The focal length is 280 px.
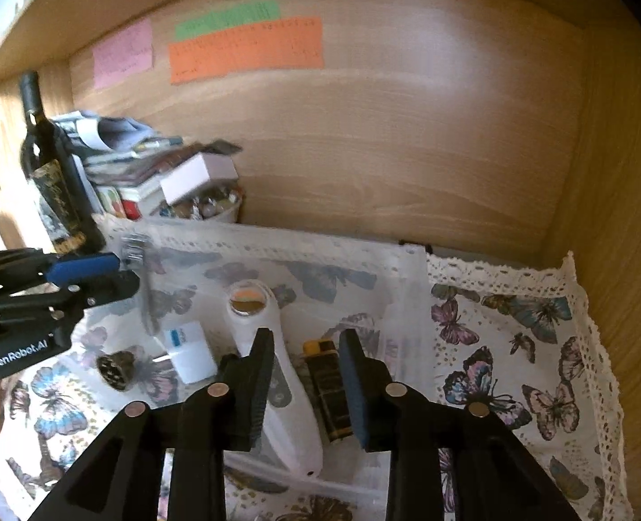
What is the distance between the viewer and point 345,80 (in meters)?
0.249

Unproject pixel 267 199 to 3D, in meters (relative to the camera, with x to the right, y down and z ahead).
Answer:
(-0.069, -0.081, 0.353)

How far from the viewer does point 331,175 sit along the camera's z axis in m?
0.319

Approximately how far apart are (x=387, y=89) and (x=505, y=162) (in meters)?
0.156

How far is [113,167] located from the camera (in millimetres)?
237

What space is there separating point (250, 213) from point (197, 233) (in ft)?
0.332

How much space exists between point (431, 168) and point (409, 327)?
0.180 m

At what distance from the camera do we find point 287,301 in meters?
0.243

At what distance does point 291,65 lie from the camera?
248 millimetres

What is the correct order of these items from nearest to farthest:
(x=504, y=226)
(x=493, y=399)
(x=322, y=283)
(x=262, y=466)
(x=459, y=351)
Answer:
1. (x=262, y=466)
2. (x=493, y=399)
3. (x=459, y=351)
4. (x=322, y=283)
5. (x=504, y=226)

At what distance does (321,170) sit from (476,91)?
206mm

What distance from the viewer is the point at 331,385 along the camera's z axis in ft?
0.540

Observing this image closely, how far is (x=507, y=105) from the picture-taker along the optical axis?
21.3cm

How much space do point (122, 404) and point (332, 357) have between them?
0.539 ft

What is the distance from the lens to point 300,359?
19.2 centimetres

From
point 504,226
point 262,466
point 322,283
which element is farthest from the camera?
point 504,226

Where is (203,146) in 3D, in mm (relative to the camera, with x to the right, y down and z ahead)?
(-142, -143, 300)

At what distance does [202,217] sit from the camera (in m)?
0.290

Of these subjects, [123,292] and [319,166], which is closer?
[123,292]

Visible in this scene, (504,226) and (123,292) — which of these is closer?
(123,292)

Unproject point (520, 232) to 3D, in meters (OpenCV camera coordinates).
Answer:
(0.260, -0.039, 0.290)

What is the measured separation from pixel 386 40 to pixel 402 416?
309mm

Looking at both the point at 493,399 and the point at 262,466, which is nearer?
the point at 262,466
